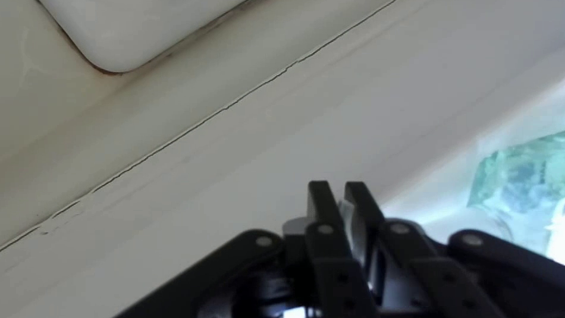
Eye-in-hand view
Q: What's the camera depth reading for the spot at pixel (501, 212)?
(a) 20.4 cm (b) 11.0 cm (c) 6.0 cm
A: a
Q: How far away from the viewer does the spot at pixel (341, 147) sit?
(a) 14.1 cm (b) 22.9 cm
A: b
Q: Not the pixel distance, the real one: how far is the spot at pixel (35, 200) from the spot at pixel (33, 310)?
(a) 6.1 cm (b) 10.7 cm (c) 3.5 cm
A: b
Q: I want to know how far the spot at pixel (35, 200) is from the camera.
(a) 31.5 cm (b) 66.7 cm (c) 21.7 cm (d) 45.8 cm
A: a
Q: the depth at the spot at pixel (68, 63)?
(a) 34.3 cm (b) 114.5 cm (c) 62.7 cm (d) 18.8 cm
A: a
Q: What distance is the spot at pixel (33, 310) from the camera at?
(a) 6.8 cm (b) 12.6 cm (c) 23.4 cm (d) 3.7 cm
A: c
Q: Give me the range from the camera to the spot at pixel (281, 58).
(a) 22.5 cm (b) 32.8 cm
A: b
